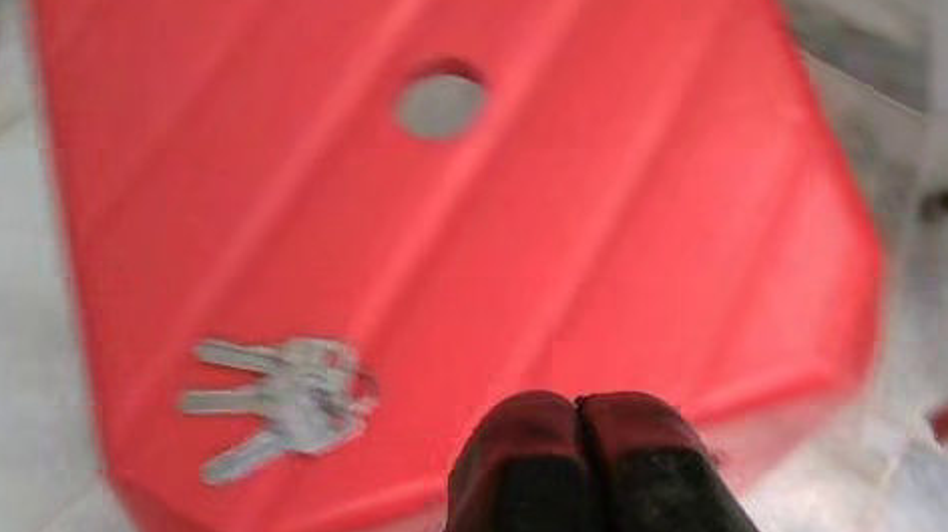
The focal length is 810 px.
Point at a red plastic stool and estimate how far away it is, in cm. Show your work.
Position in the image: (643, 221)
Edges: (75, 284), (845, 170)
Span in pixels = sqrt((845 - 75)**2 + (284 - 170)**2) = 778 px
Actual span ~ 26.8 cm
Depth = focal length * actual span / span in pixels = 810 * 26.8 / 778 = 27.9 cm
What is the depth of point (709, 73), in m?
0.293
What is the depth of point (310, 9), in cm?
28.9
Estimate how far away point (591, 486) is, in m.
0.070
